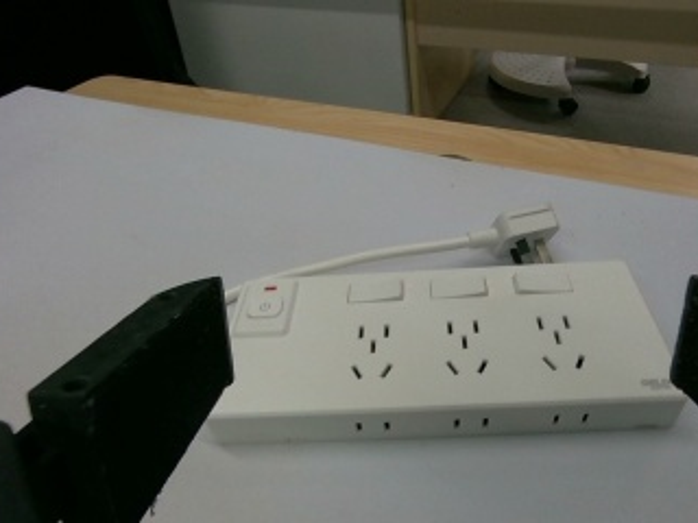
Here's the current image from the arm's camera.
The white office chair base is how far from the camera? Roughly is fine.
About 69 in from the camera.
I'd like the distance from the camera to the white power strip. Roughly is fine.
It's 9 in away.
